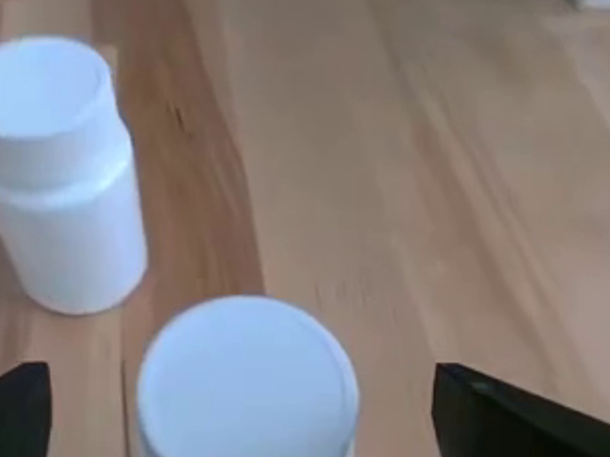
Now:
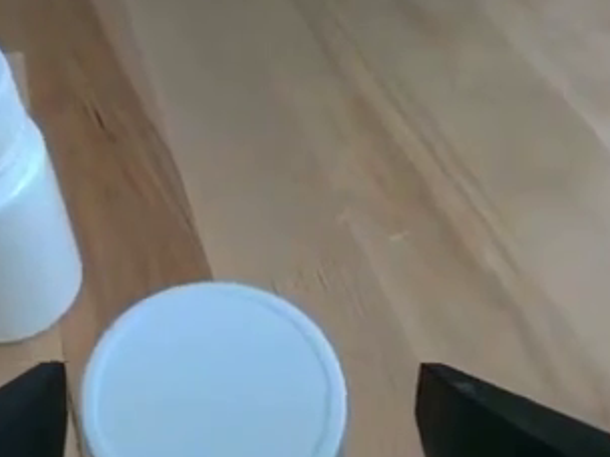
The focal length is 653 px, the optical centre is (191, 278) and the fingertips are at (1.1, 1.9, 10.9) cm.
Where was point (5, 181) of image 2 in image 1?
[93, 177]
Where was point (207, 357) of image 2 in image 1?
[245, 360]
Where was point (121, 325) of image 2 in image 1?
[176, 324]
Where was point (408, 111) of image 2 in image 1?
[470, 145]
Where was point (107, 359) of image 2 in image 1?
[161, 353]
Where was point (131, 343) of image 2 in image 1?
[183, 341]
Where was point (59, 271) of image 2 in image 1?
[127, 259]
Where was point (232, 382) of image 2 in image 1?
[263, 383]
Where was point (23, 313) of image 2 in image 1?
[91, 291]
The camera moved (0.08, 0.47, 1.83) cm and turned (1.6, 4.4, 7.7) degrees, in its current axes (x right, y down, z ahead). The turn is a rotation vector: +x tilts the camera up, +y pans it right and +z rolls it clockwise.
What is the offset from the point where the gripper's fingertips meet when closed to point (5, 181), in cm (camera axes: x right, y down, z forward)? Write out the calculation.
Same point in image 1: (93, 177)
Lens distortion: small
With the camera's turn undone = (93, 177) rotated by (-1.6, -4.4, -7.7) degrees = (30, 212)
Parallax in y = 212 − 181 = 31 px
Pixels from centre = 212 − 278 = -66 px
Depth = (focal length × move down − pixels from centre × move ahead) / parallax = (653 × 0.47 − (-66) × 1.83) / 31 = (306.91 − (-120.78)) / 31 = 427.69 / 31 = 13.8 cm
Right of the camera = (x − centre x) × depth / focal length = (5 − 191) × 13.8 / 653 = -3.9 cm
Down from the camera = (y − centre y) × depth / focal length = (181 − 278) × 13.8 / 653 = -2.0 cm
From the fingertips = (right, down, depth) − fingertips = (-3.9, -2.0, 13.8) − (1.1, 1.9, 10.9) = (-5.0, -3.9, 2.9) cm
Between the fingers? no
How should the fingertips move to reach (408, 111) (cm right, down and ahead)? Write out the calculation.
Same point in image 1: (470, 145)
Lens distortion: small
With the camera's turn undone = (470, 145) rotated by (-1.6, -4.4, -7.7) degrees = (393, 136)
Parallax in y = 136 − 111 = 25 px
Pixels from centre = 136 − 278 = -142 px
Depth = (focal length × move down − pixels from centre × move ahead) / parallax = (653 × 0.47 − (-142) × 1.83) / 25 = (306.91 − (-259.86)) / 25 = 566.77 / 25 = 22.7 cm
Right of the camera = (x − centre x) × depth / focal length = (408 − 191) × 22.7 / 653 = 7.5 cm
Down from the camera = (y − centre y) × depth / focal length = (111 − 278) × 22.7 / 653 = -5.8 cm
From the fingertips = (right, down, depth) − fingertips = (7.5, -5.8, 22.7) − (1.1, 1.9, 10.9) = (6.4, -7.7, 11.8) cm
Between the fingers? no
